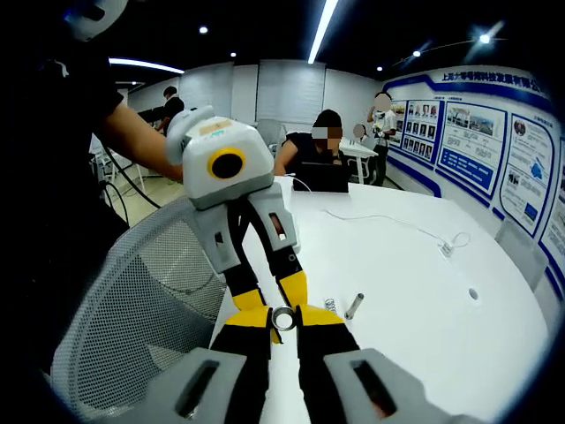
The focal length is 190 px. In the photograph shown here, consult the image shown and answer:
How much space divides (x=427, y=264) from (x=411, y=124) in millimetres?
3472

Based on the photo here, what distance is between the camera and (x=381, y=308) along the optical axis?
0.901 feet

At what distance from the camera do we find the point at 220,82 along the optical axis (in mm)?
3541

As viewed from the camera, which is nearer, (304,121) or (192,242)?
(192,242)

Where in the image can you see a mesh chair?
(133,301)

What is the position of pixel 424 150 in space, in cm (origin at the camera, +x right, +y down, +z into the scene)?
(230.7, -114.0, 231.2)

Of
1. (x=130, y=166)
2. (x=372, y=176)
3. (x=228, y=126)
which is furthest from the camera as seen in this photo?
(x=130, y=166)

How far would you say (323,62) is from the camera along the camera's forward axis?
3263 millimetres

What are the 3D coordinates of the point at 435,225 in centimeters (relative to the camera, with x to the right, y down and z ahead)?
(58.1, 2.6, 54.9)

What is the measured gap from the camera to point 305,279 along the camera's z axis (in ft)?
0.45

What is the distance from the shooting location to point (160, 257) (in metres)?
0.23

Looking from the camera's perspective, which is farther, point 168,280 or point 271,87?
point 271,87

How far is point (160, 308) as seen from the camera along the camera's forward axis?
0.21 metres

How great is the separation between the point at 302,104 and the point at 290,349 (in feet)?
15.49

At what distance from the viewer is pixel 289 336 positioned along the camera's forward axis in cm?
23.5

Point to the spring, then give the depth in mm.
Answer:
[330, 305], 277 mm

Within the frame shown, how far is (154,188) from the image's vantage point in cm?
260.5

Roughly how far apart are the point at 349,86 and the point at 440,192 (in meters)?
3.34

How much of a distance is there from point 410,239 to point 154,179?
4.00m
